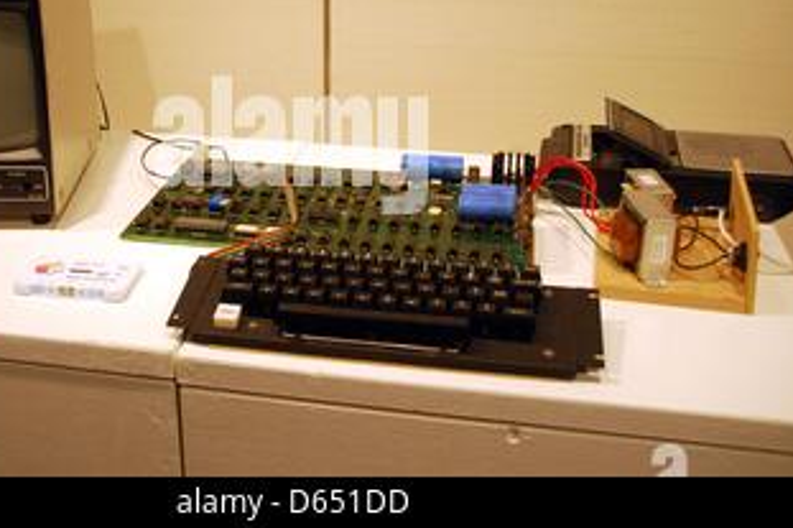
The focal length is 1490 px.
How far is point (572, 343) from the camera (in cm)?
128.8
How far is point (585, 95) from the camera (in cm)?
176.7
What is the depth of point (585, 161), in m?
1.52
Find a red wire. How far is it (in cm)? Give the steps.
Pixel: (585, 182)
Opposite edges: (546, 159), (610, 223)
Span in the image = √((610 - 546)² + (223 - 159)²) = 91 px
Real span ≈ 9.3 cm
Distance = focal length · real span / span in the image = 1490 · 9.3 / 91 = 152.3 cm
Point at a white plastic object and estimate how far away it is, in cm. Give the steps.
Pixel: (80, 281)
Opposite edges: (16, 281), (141, 274)
Span in the image = √((141 - 16)² + (281 - 274)²) = 125 px
Real span ≈ 11.7 cm
Distance = focal length · real span / span in the image = 1490 · 11.7 / 125 = 139.5 cm
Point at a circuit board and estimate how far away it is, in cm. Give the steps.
Pixel: (337, 212)
Opposite edges: (149, 207), (516, 223)
Span in the image = √((516 - 149)² + (223 - 207)²) = 367 px
Real span ≈ 37.2 cm
Distance = focal length · real span / span in the image = 1490 · 37.2 / 367 = 151.0 cm
